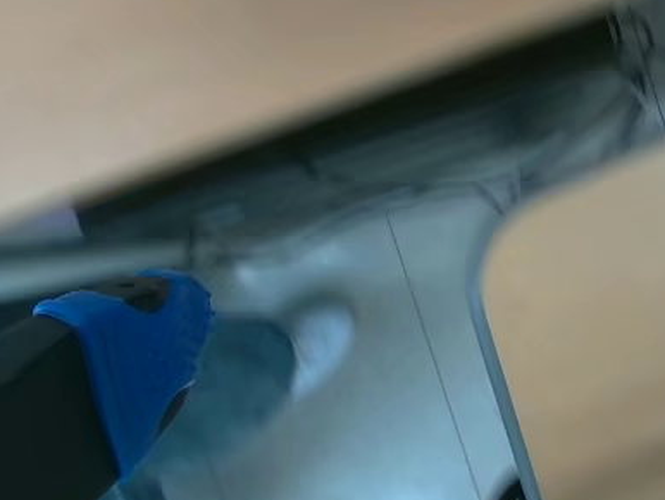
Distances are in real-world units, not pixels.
The segment joining point column 40, row 106 and point column 364, row 457 has a length of 89.5 centimetres.
The segment joining point column 431, row 11 and point column 326, row 316 has a length of 79.6 centimetres.
The segment joining point column 393, row 25 and point column 200, row 309 has a length of 29.6 centimetres.
From the viewpoint of this photo, point column 88, row 393 is 9.2 centimetres away.
